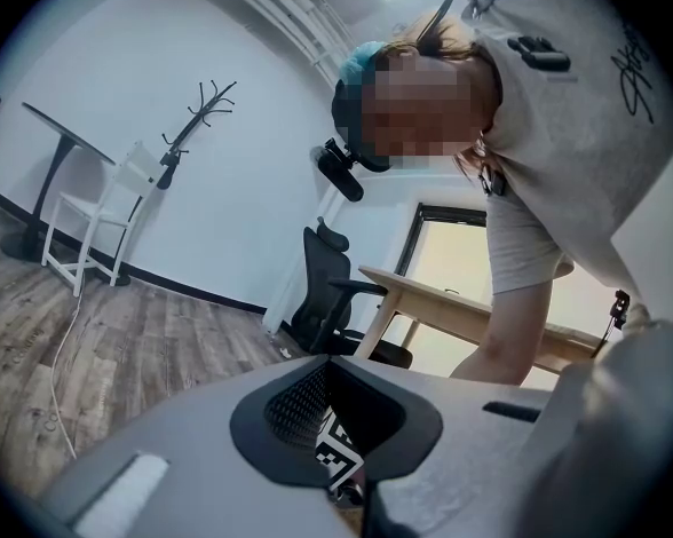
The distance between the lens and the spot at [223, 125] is 1.08 meters.
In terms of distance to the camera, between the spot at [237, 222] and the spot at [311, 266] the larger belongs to the spot at [237, 222].
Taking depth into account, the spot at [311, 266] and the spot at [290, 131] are 1.62 meters apart.
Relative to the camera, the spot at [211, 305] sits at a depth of 1.40 meters.
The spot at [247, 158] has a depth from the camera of 1.34 meters.
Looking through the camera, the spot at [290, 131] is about 1.53 meters away.
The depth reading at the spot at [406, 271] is 1.56 meters.
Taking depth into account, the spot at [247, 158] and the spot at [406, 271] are 1.83 meters apart.
